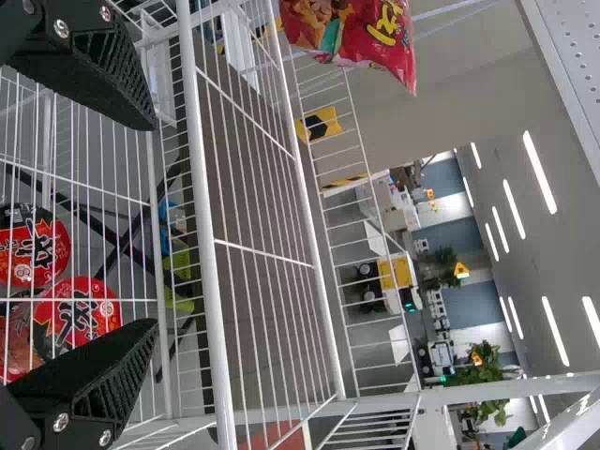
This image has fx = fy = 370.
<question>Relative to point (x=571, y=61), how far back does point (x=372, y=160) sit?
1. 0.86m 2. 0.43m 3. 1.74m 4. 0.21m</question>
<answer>3</answer>
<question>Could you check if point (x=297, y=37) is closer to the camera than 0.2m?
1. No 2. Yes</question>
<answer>1</answer>
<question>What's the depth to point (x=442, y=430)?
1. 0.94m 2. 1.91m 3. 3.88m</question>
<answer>3</answer>
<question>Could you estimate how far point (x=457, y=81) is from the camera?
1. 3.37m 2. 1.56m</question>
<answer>2</answer>
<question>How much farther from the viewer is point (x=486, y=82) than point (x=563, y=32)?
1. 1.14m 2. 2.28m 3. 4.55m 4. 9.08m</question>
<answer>1</answer>
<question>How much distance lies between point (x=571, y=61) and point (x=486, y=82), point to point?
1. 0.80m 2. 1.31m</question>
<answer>2</answer>
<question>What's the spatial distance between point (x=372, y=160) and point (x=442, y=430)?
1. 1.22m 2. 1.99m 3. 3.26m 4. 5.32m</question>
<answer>3</answer>
